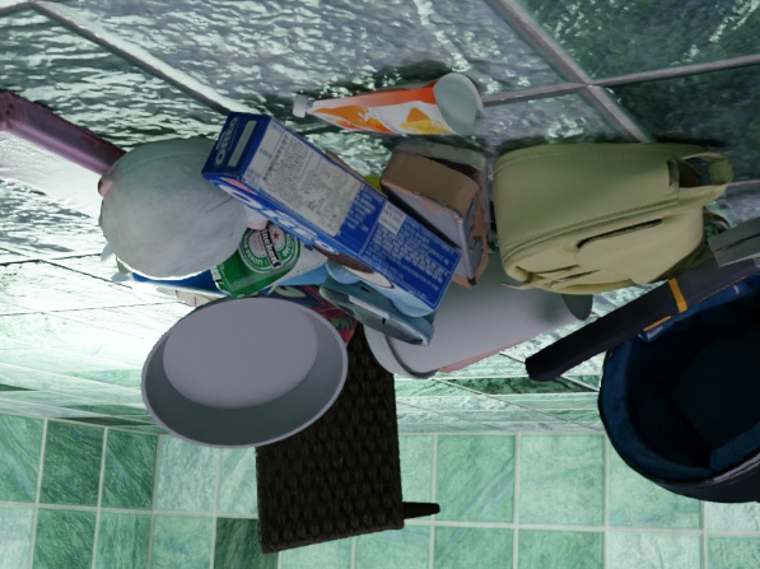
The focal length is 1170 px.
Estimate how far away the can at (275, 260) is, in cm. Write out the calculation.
Opposite edges: (217, 287), (310, 246)
True size across the view ~ 8.6 cm
Size in pixels = sqrt((310 - 217)**2 + (287 - 246)**2) = 102 px
Distance = focal length * true size / size in pixels = 1170 * 8.6 / 102 = 98.6 cm
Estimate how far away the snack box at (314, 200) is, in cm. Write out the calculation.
Opposite edges: (217, 136), (447, 287)
True size across the view ~ 21.1 cm
Size in pixels = sqrt((447 - 217)**2 + (287 - 136)**2) = 275 px
Distance = focal length * true size / size in pixels = 1170 * 21.1 / 275 = 89.8 cm
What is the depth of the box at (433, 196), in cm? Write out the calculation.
Opposite edges: (394, 147), (485, 270)
True size across the view ~ 12.8 cm
Size in pixels = sqrt((485 - 394)**2 + (270 - 147)**2) = 153 px
Distance = focal length * true size / size in pixels = 1170 * 12.8 / 153 = 97.9 cm
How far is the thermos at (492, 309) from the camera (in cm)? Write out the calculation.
Opposite edges: (389, 371), (585, 295)
True size across the view ~ 21.9 cm
Size in pixels = sqrt((585 - 389)**2 + (371 - 295)**2) = 210 px
Distance = focal length * true size / size in pixels = 1170 * 21.9 / 210 = 122.0 cm
